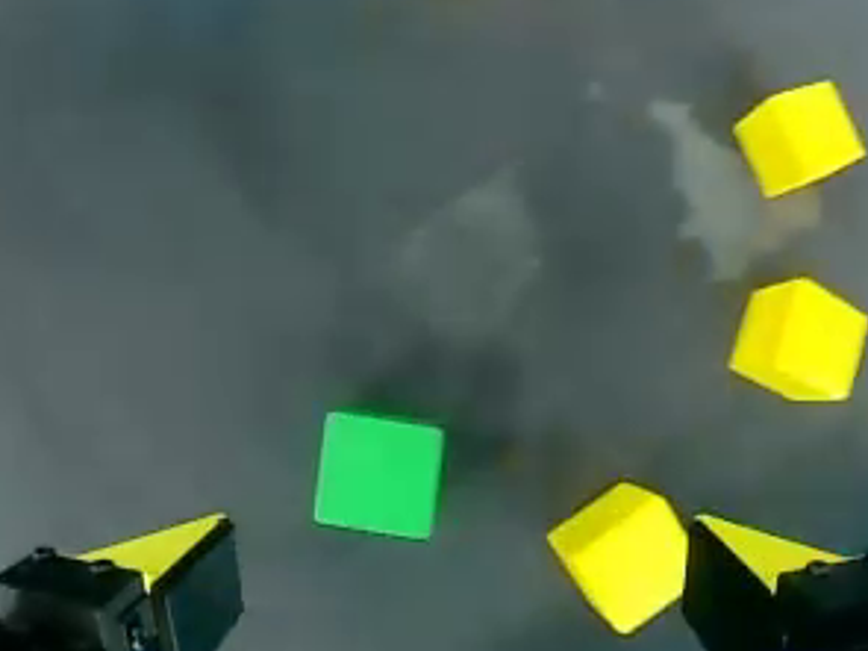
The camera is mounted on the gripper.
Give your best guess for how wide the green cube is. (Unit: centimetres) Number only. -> 3.1
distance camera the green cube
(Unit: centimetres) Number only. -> 15.0
